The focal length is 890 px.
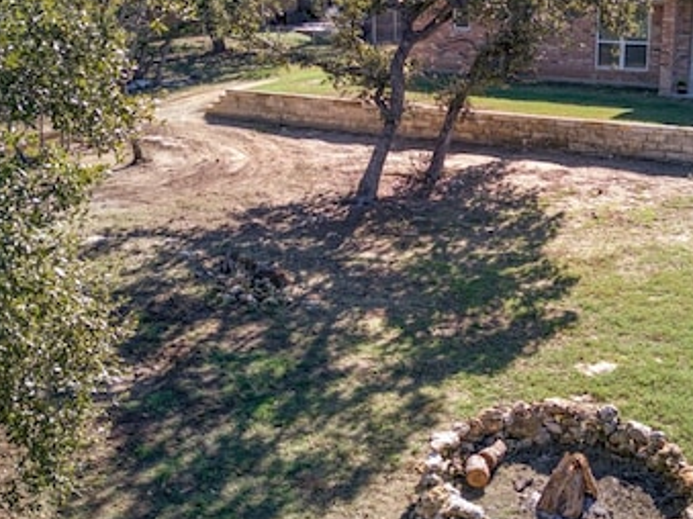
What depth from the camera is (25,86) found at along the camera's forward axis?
14.3 ft

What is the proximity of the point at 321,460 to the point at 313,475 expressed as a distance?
193 mm

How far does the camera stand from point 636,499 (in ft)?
20.4

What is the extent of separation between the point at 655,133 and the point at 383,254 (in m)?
6.19

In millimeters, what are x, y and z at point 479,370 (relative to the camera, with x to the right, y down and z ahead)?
(1254, 1052, 8337)

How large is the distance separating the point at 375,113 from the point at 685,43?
771 cm

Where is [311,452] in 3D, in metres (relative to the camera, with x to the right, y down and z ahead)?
(-0.26, 1.54, 7.24)

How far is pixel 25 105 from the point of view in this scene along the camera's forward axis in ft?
14.2

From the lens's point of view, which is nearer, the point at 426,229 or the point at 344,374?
the point at 344,374

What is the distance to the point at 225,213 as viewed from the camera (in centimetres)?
1378

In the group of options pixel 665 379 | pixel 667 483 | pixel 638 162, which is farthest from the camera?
pixel 638 162

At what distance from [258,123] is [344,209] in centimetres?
692

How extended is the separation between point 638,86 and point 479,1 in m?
9.89

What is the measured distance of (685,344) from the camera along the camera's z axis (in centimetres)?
843

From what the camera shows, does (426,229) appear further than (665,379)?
Yes

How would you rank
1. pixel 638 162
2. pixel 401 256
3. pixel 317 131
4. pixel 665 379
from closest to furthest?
pixel 665 379 < pixel 401 256 < pixel 638 162 < pixel 317 131

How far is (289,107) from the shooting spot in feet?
64.0

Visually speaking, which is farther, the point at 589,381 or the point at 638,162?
the point at 638,162

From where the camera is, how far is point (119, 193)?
15.0 metres

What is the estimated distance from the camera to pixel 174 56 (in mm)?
30981

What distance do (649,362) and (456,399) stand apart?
1908mm

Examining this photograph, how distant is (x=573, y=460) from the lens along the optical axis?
615cm

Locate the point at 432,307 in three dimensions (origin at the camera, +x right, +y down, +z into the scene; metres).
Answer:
(0.96, 0.54, 9.90)
